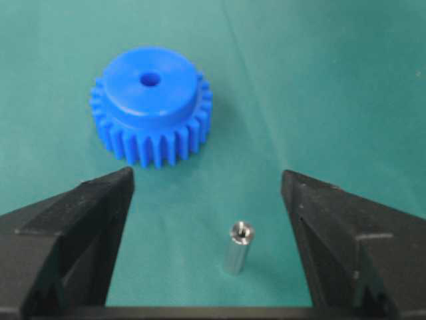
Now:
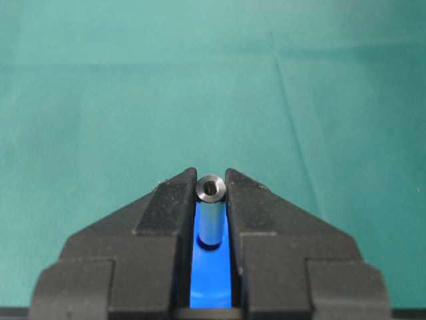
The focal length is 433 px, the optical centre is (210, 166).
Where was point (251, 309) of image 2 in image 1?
on the gripper
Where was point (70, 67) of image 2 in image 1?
out of view
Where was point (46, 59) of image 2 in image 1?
out of view
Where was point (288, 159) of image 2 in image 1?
[224, 42]
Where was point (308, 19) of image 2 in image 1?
out of view
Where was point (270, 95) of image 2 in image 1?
out of view
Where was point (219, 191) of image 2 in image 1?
moved
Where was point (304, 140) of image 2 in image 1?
[238, 28]
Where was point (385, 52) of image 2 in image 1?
out of view
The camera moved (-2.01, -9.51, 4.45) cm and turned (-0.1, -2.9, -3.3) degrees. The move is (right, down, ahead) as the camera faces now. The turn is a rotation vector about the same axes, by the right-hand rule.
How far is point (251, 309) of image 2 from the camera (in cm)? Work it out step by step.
In image 1: it moves with the camera, so can't triangulate
Depth ~ 8.1 cm
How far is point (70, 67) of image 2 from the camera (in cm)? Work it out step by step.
In image 1: out of view, so can't triangulate
Depth ~ 34.3 cm
